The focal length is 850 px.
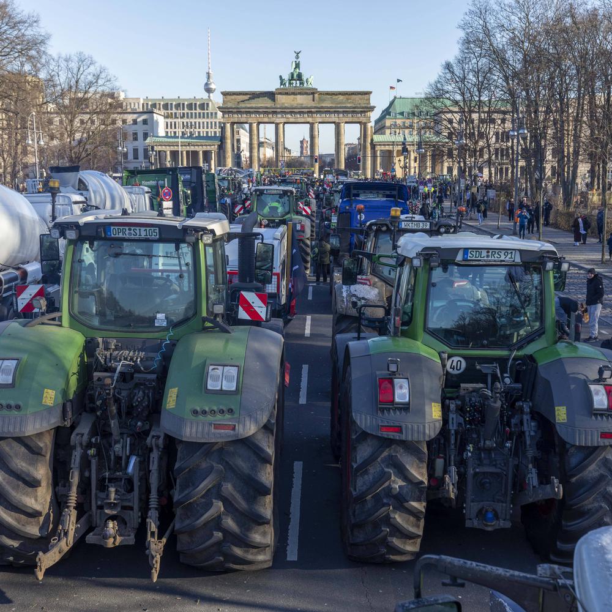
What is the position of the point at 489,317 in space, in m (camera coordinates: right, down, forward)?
(1.45, 0.09, 6.71)

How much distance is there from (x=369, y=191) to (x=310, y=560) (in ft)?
65.6

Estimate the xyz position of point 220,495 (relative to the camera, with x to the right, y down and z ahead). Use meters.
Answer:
(-0.57, 1.25, 5.64)

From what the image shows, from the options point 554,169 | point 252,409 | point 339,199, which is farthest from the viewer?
point 554,169

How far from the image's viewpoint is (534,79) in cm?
4609

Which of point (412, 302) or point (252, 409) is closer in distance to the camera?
point (252, 409)

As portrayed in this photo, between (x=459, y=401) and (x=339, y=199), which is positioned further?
(x=339, y=199)

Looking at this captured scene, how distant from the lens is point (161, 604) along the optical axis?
227 inches

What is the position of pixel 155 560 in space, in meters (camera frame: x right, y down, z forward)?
(-0.98, 1.66, 5.56)

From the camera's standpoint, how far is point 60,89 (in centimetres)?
7012

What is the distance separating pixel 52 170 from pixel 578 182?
44233 mm

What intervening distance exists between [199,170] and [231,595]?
34.2m

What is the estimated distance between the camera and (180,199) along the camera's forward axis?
3566 centimetres

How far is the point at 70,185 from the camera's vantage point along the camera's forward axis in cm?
2691

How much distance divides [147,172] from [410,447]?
107 feet

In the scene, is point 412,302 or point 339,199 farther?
point 339,199

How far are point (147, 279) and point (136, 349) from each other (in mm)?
559

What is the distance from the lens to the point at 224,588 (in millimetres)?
5969

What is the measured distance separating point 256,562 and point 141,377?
1542mm

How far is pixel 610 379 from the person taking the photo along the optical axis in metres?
5.91

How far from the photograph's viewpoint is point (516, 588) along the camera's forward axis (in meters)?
3.22

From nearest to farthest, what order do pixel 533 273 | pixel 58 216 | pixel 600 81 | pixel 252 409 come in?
pixel 252 409
pixel 533 273
pixel 58 216
pixel 600 81

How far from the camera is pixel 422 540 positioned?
6.79 meters
